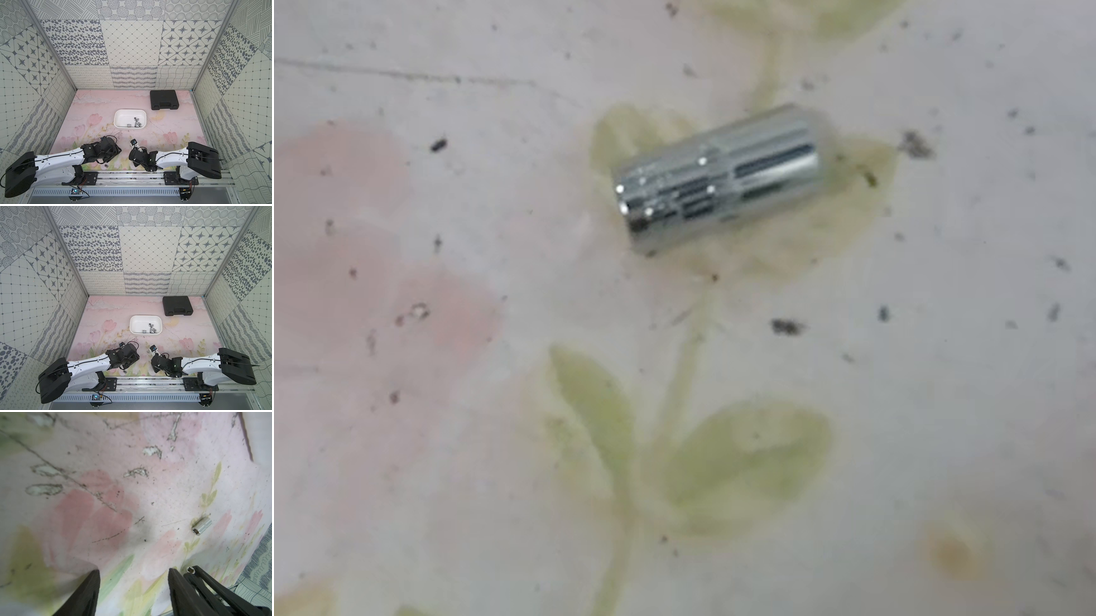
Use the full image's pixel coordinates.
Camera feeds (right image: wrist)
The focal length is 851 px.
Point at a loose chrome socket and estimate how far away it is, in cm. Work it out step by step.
Position in the image: (725, 178)
Edges: (619, 211), (829, 133)
Size in the image = √((829 − 619)² + (211 − 133)²) = 224 px
Physical size ≈ 2.8 cm
Depth = focal length × physical size ÷ size in the image = 851 × 2.8 ÷ 224 = 10.6 cm
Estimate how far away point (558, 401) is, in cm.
11.4
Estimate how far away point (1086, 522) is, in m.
0.10
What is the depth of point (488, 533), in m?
0.11
